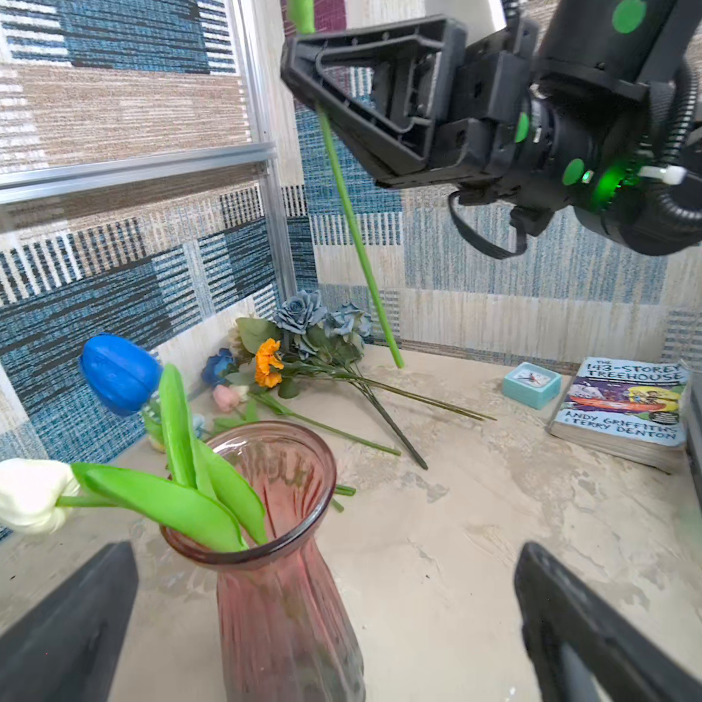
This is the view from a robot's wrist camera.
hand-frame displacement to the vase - 16mm left, 167mm down and 71mm forward
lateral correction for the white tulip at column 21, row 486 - left
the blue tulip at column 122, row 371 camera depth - 208mm
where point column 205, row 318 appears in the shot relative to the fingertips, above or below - above
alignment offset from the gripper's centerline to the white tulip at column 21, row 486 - 142mm left and 56mm down
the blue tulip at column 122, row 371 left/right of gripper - left
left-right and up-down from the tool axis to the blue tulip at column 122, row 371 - 102mm left and 20mm down
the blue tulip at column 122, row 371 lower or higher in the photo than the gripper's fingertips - higher
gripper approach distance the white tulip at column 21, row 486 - 80mm
